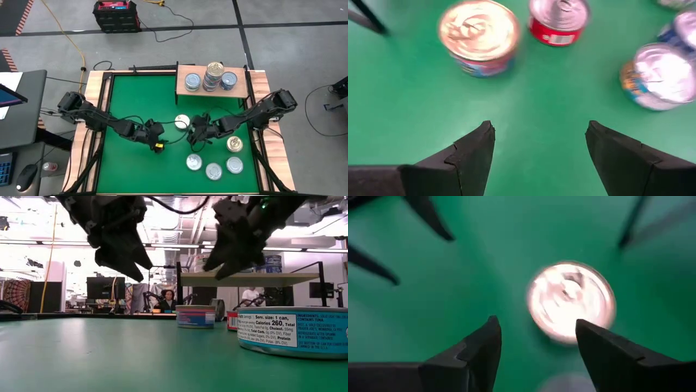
The z-distance from the camera to the silver-lidded tin @ (660, 76) is 216 mm.
From where the picture was taken, the red-sided tin @ (558, 20) is about 230 mm away.
Looking at the surface at (663, 70) and the surface at (631, 182), the one further back is the surface at (663, 70).
Checking the surface at (681, 140) against the surface at (408, 127), the farther from the camera turns out to be the surface at (681, 140).
From where the picture was taken, the gold-lidded tin @ (478, 35) is about 188 mm away.
Judging by eye, the surface at (617, 46) is 268 mm from the camera.
From the lens, the surface at (538, 62) is about 238 mm away.
